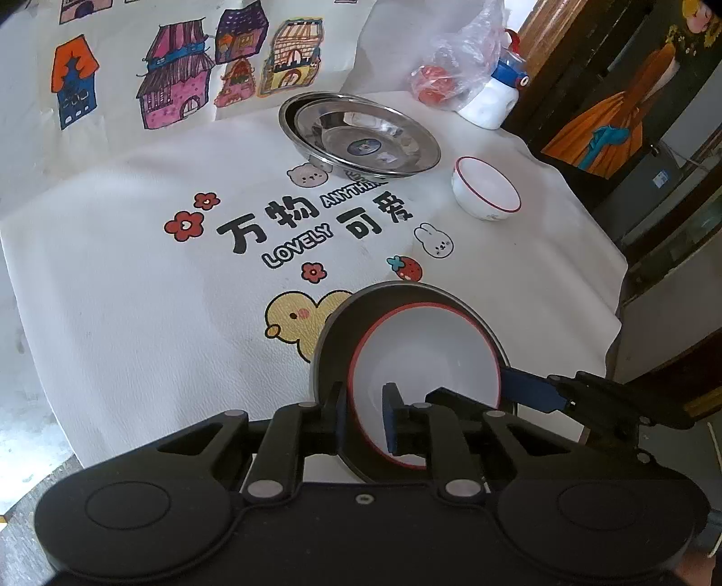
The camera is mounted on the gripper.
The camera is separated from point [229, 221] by 24.4 centimeters.
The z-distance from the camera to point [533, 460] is 6.5 centimeters.
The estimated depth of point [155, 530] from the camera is 4.1 centimeters.
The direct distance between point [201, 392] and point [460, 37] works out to 58.1 centimeters.
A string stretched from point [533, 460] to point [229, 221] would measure 25.3 centimeters.
